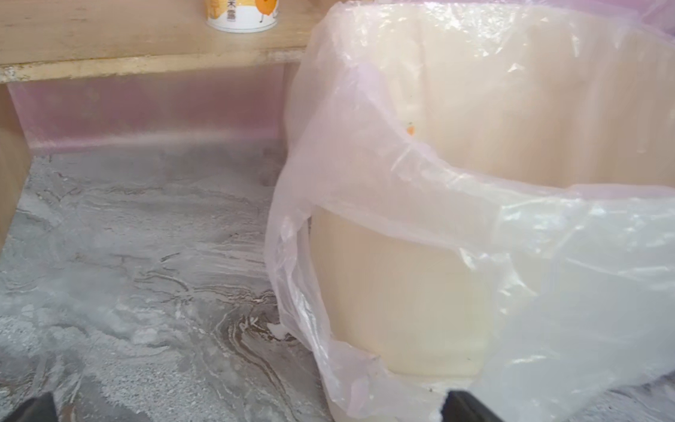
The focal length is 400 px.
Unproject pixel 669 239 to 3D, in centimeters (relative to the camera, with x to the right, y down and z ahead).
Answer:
(10.3, 0.8, 15.7)

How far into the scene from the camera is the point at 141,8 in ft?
1.235

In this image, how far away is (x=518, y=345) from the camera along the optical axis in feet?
0.547

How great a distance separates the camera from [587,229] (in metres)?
0.151

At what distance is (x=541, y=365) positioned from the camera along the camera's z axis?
0.580 feet

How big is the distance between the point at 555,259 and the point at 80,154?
23.00 inches

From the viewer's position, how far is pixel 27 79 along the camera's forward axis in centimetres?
27.1

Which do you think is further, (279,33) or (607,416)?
(607,416)

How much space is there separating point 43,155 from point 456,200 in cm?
58.7

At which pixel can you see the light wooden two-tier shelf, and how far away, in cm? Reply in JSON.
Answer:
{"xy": [113, 30], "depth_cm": 32.6}

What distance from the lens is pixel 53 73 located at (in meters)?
0.276

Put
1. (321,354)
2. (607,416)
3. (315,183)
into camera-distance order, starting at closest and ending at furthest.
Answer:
(315,183)
(321,354)
(607,416)

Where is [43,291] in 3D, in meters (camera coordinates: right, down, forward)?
(-0.302, 0.080, 0.366)

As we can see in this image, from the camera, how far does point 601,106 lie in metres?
0.319

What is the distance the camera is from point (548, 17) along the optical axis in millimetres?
322

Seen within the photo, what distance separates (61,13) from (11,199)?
0.224 meters

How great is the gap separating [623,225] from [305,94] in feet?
0.504

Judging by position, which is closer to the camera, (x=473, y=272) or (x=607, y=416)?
(x=473, y=272)
